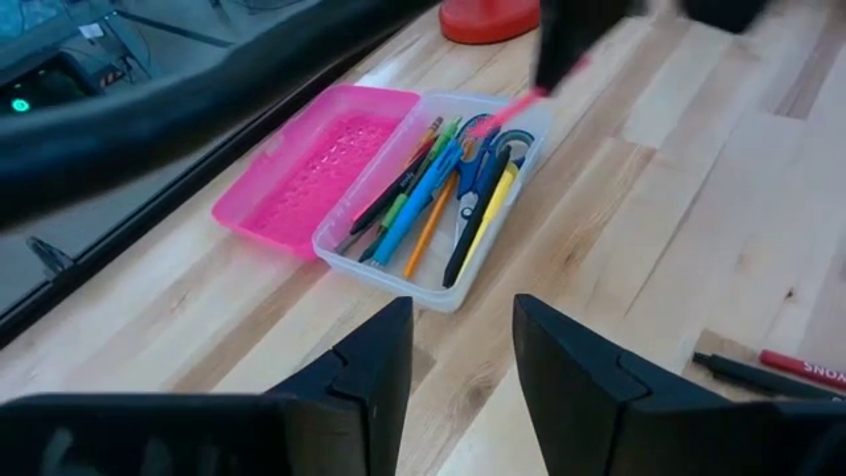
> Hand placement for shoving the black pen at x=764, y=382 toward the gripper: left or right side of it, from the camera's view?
right
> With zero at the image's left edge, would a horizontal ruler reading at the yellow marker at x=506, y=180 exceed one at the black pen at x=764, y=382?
no
